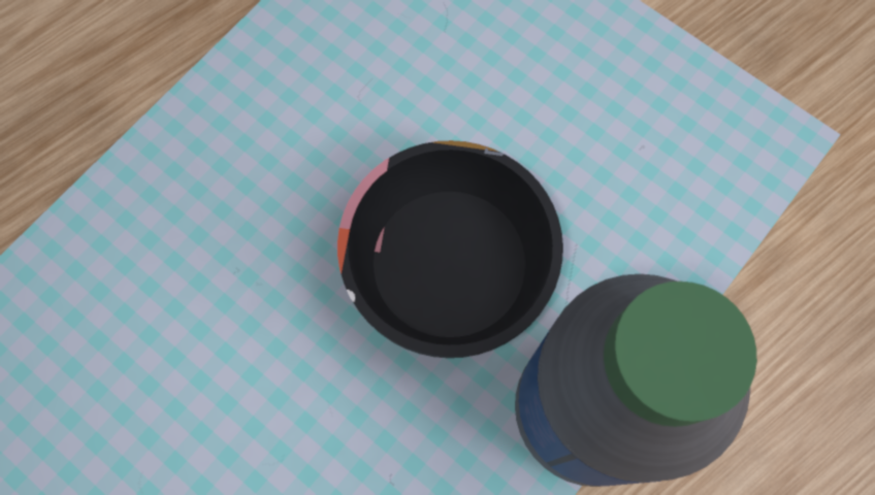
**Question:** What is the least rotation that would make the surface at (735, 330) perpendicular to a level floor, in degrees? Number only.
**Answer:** 90

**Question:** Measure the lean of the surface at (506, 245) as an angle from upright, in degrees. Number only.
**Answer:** 90

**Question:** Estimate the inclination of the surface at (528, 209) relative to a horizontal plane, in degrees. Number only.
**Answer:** 73

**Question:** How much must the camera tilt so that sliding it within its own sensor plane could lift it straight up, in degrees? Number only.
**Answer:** 73

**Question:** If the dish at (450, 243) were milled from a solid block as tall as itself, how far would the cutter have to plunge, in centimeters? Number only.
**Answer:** 2.2

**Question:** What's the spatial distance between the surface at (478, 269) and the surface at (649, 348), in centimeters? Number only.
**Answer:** 12.4

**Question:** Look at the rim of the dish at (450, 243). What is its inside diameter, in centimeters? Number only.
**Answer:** 6.8

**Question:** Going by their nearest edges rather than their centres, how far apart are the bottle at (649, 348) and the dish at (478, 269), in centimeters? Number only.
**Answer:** 0.7

